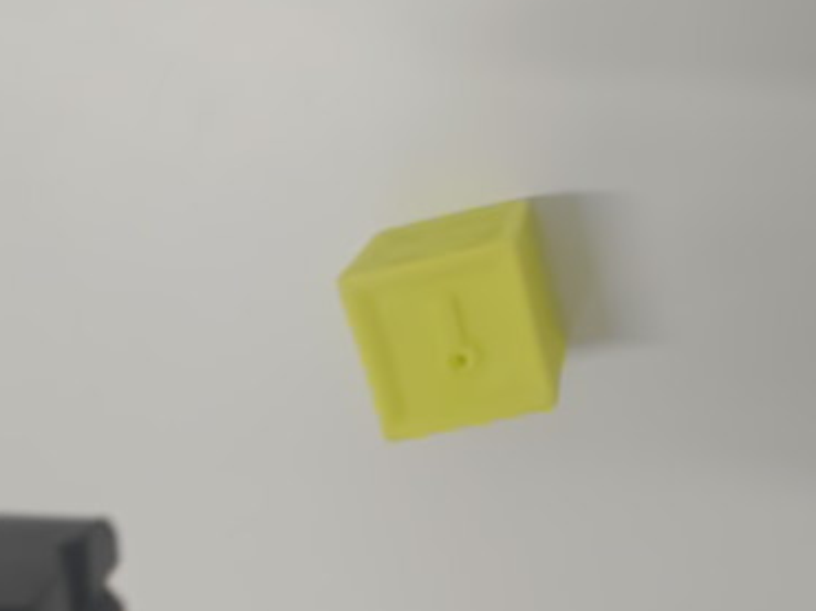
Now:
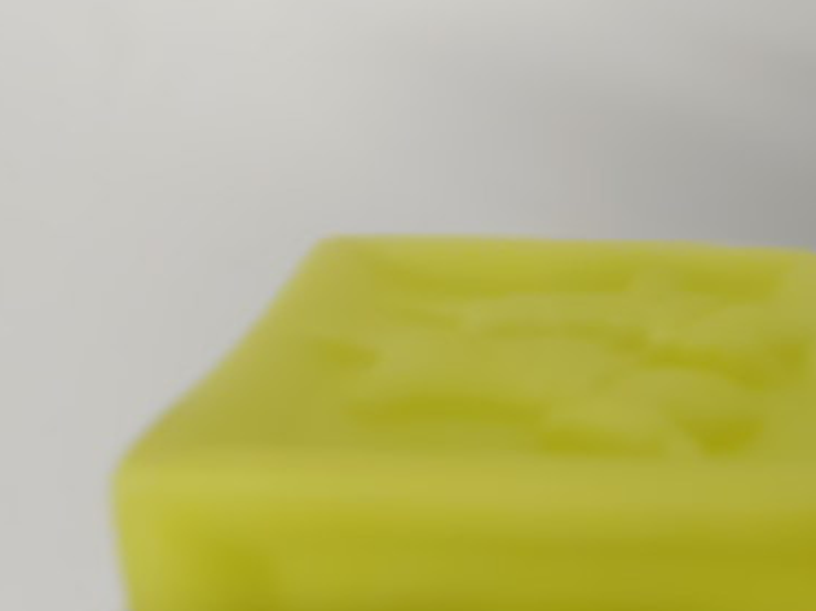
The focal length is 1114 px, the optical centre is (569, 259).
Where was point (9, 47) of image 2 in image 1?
out of view
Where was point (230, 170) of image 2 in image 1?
[197, 391]
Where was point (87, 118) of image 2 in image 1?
[72, 380]
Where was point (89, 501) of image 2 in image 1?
out of view
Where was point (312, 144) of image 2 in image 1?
[257, 352]
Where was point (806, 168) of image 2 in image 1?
[677, 262]
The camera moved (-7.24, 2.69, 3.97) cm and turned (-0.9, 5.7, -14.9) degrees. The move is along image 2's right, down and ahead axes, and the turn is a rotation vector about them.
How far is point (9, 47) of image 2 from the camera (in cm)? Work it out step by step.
In image 1: out of view, so can't triangulate
Estimated depth ≈ 32.6 cm
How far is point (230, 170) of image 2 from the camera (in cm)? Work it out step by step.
In image 1: (197, 391)
Lens distortion: small
Corrected for the turn = (197, 391) rotated by (0.9, -5.7, 14.9) degrees = (50, 260)
Parallax in x = 50 - 230 = -180 px
Pixels from centre = 50 - 569 = -519 px
Depth = (focal length * move right - pixels from centre * move ahead) / parallax = (1114 * (-7.24) - (-519) * 3.97) / (-180) = (-8065.36 - (-2060.43)) / (-180) = -6004.93 / (-180) = 33.4 cm
